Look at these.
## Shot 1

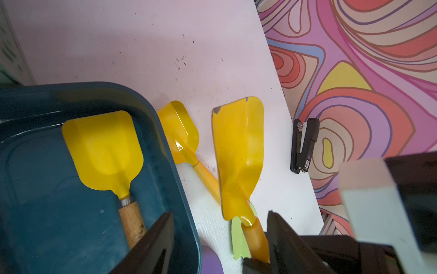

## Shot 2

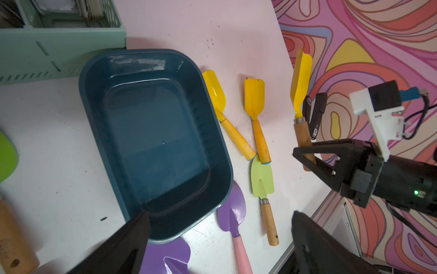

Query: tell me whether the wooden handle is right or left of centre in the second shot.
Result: Right
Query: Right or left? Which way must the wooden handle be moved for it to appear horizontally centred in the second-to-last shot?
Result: Right
